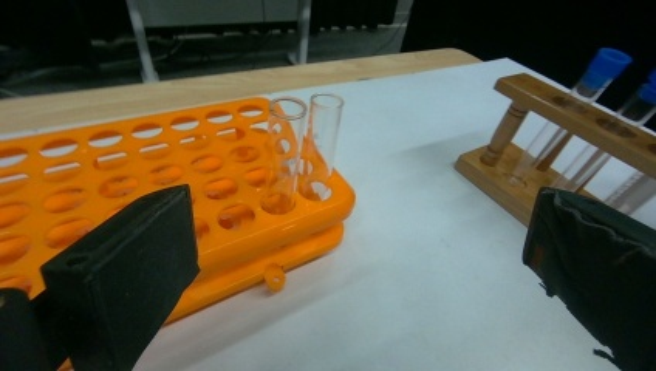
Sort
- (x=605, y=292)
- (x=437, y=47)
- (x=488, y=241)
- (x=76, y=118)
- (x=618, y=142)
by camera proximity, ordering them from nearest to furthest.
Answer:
(x=605, y=292) < (x=618, y=142) < (x=488, y=241) < (x=76, y=118) < (x=437, y=47)

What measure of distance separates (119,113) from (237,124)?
0.591 ft

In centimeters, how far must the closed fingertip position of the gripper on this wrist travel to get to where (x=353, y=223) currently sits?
12.3

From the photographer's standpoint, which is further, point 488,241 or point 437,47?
point 437,47

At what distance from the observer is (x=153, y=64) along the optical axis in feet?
5.45

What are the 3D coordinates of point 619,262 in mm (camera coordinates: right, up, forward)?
(53, -14, 61)

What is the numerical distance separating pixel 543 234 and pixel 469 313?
13.8 centimetres

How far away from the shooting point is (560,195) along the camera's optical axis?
0.245 feet

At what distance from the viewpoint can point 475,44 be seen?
1.25 meters

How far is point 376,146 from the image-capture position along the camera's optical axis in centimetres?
30.8

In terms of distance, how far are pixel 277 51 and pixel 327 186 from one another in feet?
6.47

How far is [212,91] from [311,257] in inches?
10.52

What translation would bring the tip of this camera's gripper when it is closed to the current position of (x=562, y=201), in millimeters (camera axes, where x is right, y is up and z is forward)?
(42, 4, -40)

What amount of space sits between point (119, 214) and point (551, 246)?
0.10 meters

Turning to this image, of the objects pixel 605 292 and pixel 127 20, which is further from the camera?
pixel 127 20

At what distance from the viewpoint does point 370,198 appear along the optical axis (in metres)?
0.26

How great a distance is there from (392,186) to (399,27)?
2674 millimetres

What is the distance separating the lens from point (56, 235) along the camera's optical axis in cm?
14.5

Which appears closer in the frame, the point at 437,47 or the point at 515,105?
the point at 515,105

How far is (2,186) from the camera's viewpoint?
16.3cm

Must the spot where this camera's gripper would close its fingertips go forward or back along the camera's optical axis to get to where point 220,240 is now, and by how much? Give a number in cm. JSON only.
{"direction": "forward", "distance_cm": 3.9}

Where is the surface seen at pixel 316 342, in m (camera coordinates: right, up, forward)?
(-0.006, -0.080, 0.172)

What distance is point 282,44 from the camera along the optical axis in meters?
2.06

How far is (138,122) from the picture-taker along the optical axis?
8.22 inches

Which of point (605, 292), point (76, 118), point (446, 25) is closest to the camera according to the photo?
point (605, 292)

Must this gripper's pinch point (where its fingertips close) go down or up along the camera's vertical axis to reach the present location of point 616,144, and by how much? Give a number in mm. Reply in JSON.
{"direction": "up", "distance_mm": 32}

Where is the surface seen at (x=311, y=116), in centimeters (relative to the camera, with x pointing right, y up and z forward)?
(-0.7, 3.2, 15.4)
